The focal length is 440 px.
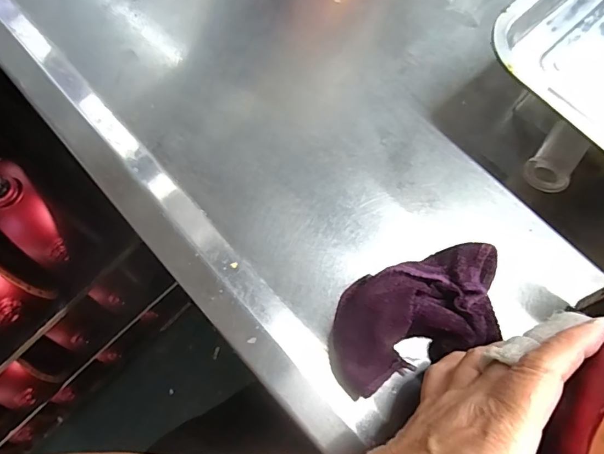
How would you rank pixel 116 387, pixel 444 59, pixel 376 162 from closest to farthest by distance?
pixel 376 162 < pixel 444 59 < pixel 116 387

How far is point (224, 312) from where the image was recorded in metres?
0.289

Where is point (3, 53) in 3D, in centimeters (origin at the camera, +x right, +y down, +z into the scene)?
(-23.9, -13.9, 34.7)

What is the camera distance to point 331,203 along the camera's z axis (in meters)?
0.324

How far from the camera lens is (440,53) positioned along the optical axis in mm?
379

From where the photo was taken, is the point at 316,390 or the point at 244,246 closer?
the point at 316,390

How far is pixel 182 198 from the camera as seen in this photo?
319 mm

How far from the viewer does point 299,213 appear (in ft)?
1.049

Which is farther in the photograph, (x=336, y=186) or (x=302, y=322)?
(x=336, y=186)

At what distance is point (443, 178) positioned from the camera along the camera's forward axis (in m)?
0.334

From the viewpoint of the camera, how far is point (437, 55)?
1.240 ft

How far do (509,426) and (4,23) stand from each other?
45.1cm

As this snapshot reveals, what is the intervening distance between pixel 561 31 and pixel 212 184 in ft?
0.921

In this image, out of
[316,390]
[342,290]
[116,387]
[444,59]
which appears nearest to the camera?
[316,390]

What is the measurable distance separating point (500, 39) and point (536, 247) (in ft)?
0.485

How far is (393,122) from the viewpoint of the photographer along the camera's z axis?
0.350m

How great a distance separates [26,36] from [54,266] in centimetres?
21.4

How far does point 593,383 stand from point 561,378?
1.5 cm

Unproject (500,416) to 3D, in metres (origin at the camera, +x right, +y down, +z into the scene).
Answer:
(0.083, 0.079, 0.184)

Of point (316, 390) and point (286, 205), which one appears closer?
point (316, 390)

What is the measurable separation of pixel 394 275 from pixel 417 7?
0.867 feet

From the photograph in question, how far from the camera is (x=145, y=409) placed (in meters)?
0.910

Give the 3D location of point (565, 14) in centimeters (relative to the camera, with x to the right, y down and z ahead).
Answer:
(19.6, -15.8, 32.5)
